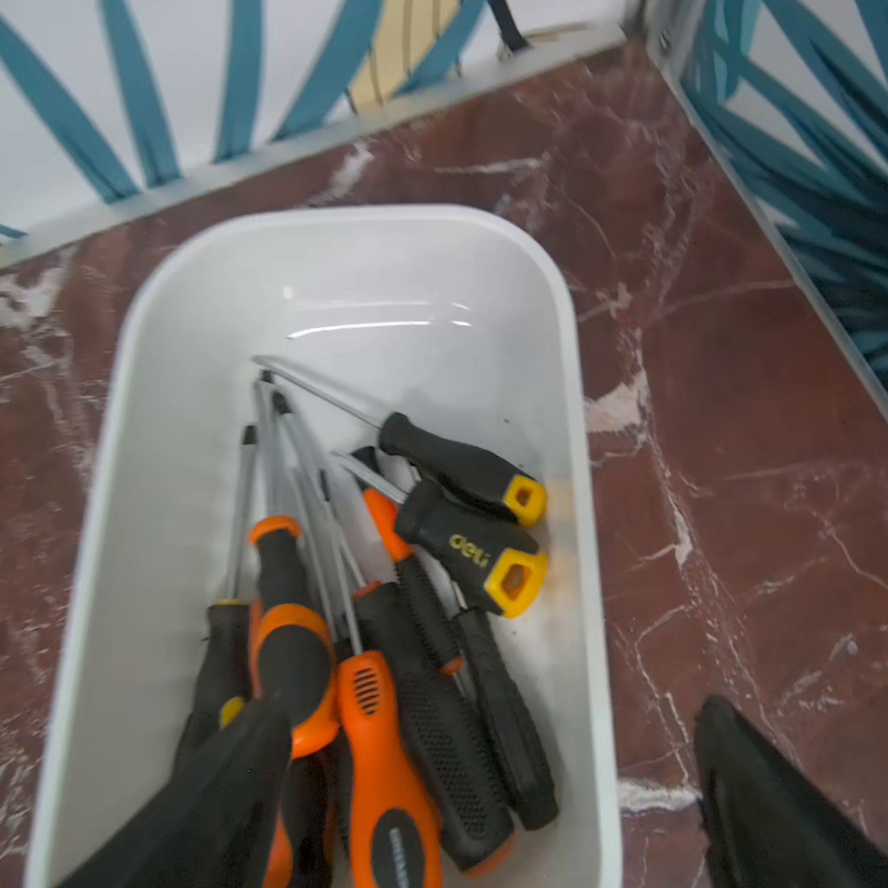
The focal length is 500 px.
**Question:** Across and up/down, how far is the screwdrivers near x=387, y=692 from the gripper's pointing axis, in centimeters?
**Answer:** 3.5 cm to the left; 6.4 cm down

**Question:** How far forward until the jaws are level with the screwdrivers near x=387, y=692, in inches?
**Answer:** 2.2 in

